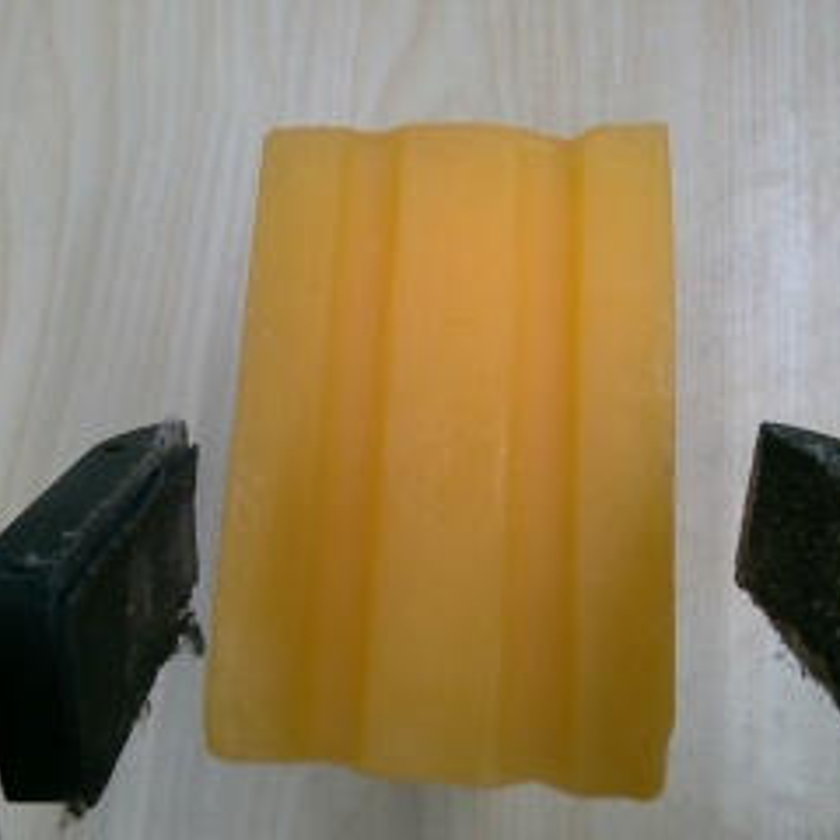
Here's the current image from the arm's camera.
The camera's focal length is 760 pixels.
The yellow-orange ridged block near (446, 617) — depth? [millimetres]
Roughly 113 millimetres from the viewpoint.
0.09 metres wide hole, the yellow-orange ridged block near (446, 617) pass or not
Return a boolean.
true
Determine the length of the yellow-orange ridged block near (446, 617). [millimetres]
About 104 millimetres, I think.
